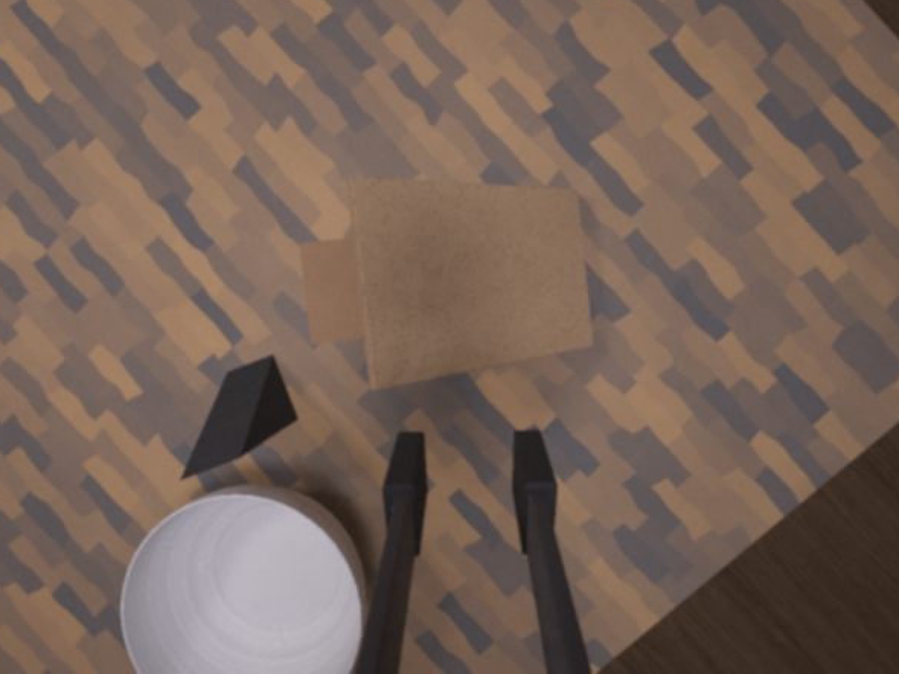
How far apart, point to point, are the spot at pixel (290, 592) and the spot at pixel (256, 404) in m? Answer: 0.176
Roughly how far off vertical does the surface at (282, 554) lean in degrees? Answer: 90
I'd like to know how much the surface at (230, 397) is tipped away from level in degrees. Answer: 52
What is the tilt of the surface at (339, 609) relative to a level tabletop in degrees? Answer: 34
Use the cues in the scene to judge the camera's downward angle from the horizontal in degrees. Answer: 83
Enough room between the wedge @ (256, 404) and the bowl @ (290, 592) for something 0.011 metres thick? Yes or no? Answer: Yes.
